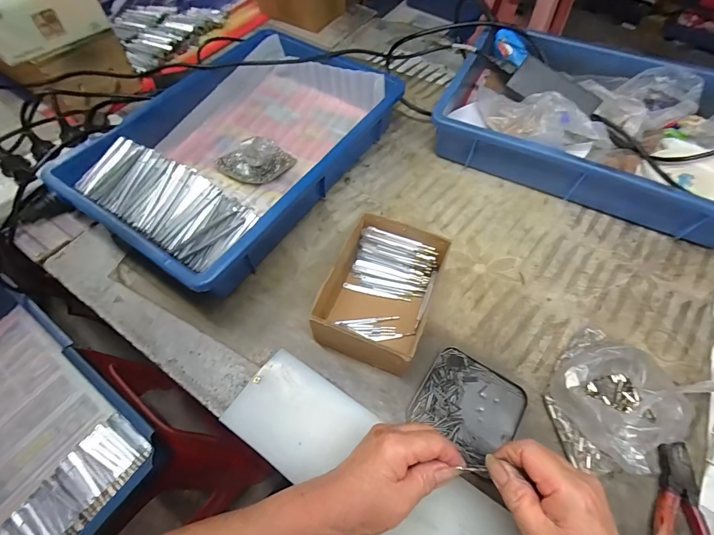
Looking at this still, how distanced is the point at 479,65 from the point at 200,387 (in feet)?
2.088

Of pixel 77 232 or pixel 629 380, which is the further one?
pixel 77 232

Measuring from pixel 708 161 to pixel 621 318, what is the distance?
0.918 ft

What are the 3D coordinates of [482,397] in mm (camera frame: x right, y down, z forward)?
(135, 139, 375)

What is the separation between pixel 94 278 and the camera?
0.425m

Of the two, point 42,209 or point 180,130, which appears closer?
point 42,209

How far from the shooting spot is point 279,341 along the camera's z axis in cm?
39.9

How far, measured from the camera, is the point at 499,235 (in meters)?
0.482

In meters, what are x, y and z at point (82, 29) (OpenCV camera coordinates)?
(-0.384, -0.333, 0.487)

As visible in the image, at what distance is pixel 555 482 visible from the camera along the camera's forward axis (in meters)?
0.228

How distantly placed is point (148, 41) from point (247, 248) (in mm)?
522

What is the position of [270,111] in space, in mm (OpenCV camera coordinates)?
(-142, -258, 576)

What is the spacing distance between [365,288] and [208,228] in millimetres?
194

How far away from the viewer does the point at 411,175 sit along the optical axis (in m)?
0.537

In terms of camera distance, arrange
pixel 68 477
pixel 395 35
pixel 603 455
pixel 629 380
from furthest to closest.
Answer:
pixel 395 35
pixel 68 477
pixel 629 380
pixel 603 455

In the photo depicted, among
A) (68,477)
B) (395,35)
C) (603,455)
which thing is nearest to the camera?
(603,455)

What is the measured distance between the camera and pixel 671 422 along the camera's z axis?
0.331 m

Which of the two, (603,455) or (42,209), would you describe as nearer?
(603,455)

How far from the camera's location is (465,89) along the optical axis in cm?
58.7

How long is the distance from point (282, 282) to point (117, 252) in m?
0.213

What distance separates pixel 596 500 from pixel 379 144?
49.9cm

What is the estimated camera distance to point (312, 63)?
55.9 cm

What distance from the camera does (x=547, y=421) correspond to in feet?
1.190
